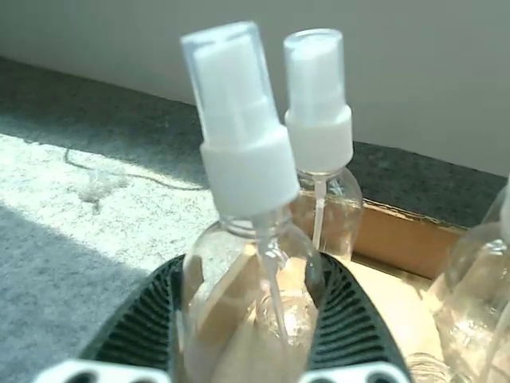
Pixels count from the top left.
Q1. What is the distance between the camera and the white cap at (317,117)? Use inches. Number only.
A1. 4.4

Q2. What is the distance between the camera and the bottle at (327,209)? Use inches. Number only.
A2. 5.3

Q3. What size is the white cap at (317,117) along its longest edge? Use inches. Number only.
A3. 1.7

